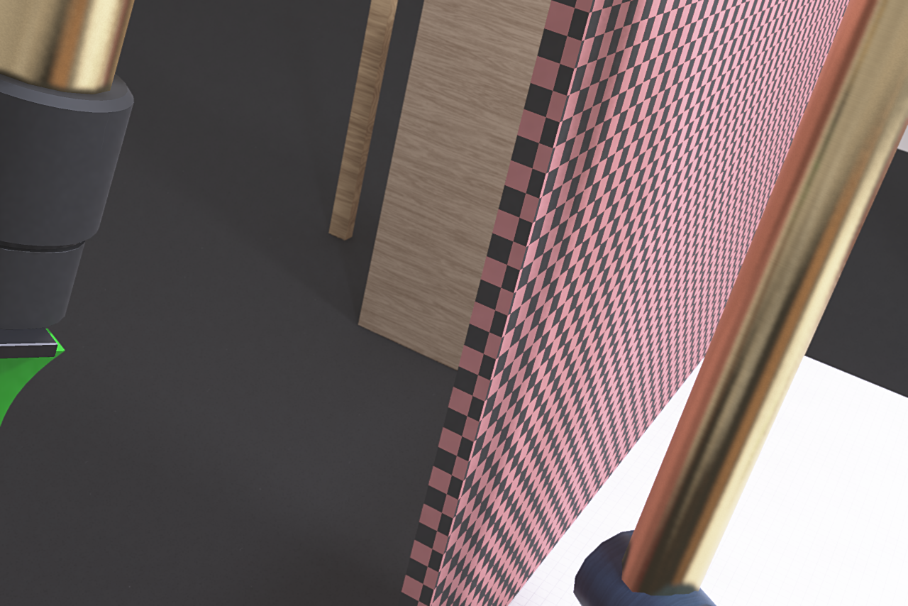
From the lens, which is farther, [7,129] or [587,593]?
[587,593]

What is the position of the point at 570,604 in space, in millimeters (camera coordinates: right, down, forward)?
(94, 243, 934)

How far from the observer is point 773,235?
0.624m

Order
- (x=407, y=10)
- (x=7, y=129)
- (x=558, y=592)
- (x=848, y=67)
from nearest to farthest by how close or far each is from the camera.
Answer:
(x=7, y=129) < (x=848, y=67) < (x=558, y=592) < (x=407, y=10)

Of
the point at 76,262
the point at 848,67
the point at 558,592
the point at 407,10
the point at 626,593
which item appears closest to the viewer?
the point at 76,262

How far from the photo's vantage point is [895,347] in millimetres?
3195

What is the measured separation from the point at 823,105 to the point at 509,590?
0.468 metres

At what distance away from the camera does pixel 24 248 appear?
1.316 ft

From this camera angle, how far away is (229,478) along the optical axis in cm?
205.1

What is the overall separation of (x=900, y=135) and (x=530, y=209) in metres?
0.195

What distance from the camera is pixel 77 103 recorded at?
0.385 meters

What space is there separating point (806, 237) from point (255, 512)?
4.989 feet

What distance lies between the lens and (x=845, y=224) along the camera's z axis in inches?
23.98

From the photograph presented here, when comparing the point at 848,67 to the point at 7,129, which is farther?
the point at 848,67

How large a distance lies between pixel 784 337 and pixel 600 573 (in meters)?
0.207

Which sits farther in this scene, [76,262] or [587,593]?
[587,593]

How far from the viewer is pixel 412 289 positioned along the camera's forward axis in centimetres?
254.1

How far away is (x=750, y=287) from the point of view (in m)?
0.638

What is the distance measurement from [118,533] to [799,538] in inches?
46.10

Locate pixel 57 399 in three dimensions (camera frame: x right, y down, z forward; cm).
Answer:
(-73.4, 17.8, 214.9)

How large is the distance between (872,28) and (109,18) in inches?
14.65

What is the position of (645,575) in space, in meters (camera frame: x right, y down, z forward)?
(0.118, 0.168, 0.715)

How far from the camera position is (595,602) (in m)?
0.741
